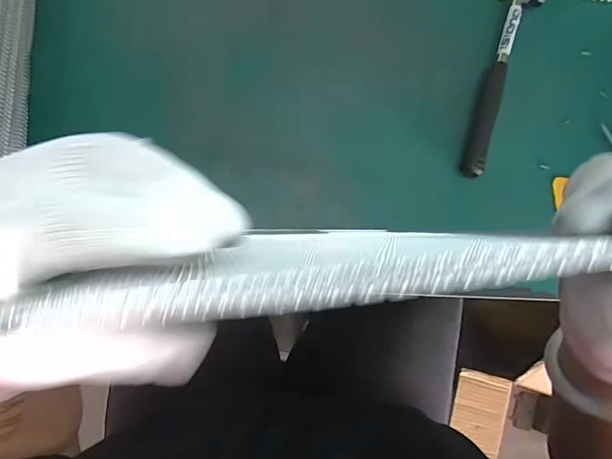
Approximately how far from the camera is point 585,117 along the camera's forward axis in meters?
0.551

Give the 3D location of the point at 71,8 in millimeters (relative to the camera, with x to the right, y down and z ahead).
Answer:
(-245, -229, 443)

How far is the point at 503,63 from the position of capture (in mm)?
525

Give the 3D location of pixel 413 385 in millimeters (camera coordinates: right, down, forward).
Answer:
(150, 221, 598)

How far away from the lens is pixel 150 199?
0.433 ft

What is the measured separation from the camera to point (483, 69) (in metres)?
0.529

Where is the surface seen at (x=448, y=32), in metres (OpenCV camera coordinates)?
(0.165, -0.232, 0.548)

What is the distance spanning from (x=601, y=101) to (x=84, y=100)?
588 millimetres

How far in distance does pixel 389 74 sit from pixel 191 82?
22.9 cm

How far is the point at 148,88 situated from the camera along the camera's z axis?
0.451 meters

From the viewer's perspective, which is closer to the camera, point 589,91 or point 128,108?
point 128,108

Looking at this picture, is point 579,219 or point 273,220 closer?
point 579,219

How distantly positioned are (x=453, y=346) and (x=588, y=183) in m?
0.496

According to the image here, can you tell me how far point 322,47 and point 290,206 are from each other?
20.9cm

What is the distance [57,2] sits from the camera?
440 mm

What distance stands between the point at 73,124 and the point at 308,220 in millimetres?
253

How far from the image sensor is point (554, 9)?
22.65 inches

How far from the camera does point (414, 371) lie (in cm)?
60.0

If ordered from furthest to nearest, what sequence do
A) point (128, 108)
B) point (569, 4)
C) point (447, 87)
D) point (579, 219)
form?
point (569, 4), point (447, 87), point (128, 108), point (579, 219)

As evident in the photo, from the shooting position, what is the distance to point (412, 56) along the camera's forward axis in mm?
530

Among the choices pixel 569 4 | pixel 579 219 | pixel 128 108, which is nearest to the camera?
pixel 579 219

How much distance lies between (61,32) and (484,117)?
0.462m

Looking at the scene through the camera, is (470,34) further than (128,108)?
Yes
